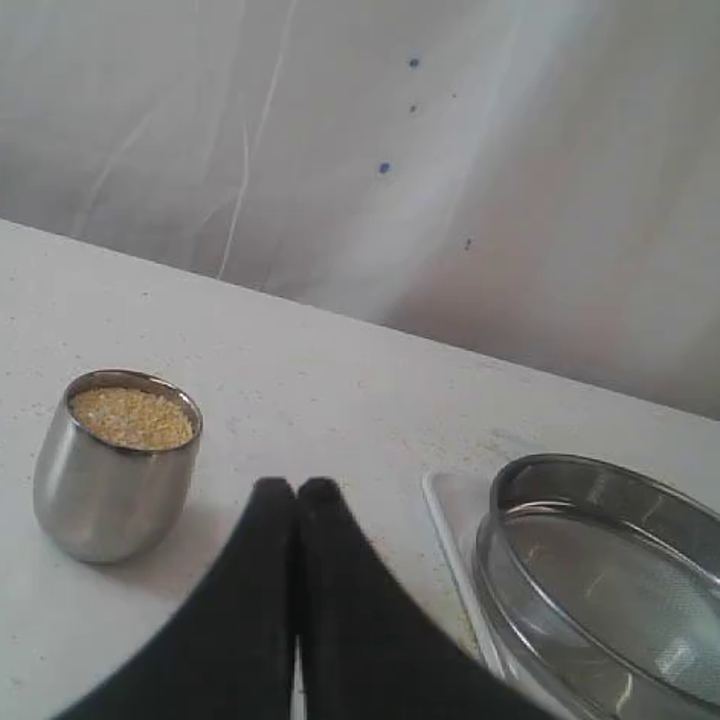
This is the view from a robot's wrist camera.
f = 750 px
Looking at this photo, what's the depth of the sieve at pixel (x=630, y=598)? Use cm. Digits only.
48.6
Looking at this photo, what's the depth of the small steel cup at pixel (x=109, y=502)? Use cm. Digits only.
32.9
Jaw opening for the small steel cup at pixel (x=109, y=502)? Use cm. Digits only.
6.8
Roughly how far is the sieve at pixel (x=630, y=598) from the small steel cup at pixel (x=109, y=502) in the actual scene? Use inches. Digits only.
13.8
